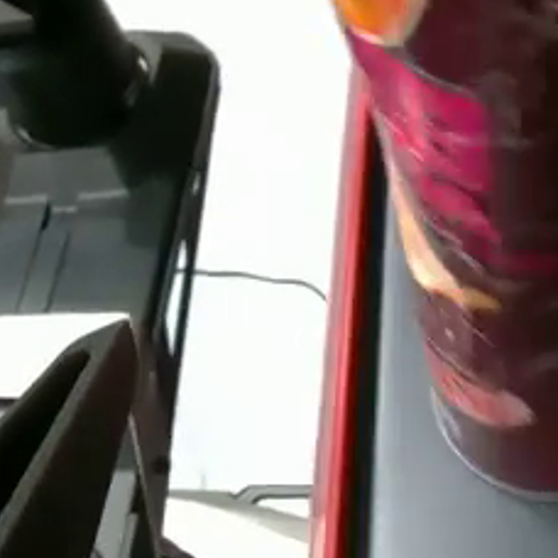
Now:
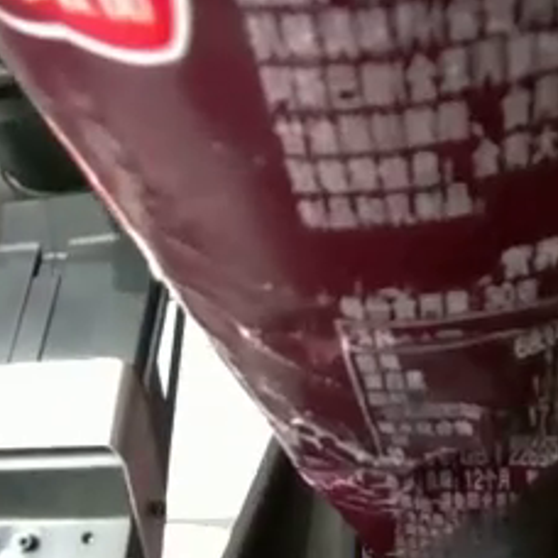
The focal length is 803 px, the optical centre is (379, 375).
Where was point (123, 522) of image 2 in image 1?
[128, 477]
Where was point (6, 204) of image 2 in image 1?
[16, 155]
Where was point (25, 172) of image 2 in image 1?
[35, 124]
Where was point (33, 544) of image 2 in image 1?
hidden
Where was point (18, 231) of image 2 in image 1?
[26, 183]
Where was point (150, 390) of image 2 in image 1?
[158, 346]
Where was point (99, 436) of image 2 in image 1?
hidden
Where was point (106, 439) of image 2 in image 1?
hidden
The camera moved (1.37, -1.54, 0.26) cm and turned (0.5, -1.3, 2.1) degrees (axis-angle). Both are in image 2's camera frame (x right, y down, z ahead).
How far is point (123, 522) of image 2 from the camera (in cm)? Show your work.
Match in image 1: (128, 477)
Lens distortion: small
Without the rotation = (128, 477) rotated by (-0.5, 1.3, -2.1) degrees = (152, 492)
Disparity in y = 492 − 522 = -30 px
Pixels from centre = 492 − 375 = 117 px
Depth = (focal length × move down − pixels from centre × move ahead) / disparity = (803 × (-1.54) − 117 × 0.26) / (-30) = (-1236.62 − 30.42) / (-30) = -1267.04 / (-30) = 42.2 cm
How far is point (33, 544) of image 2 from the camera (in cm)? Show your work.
Match in image 1: hidden, so can't triangulate
Depth ≈ 42.3 cm
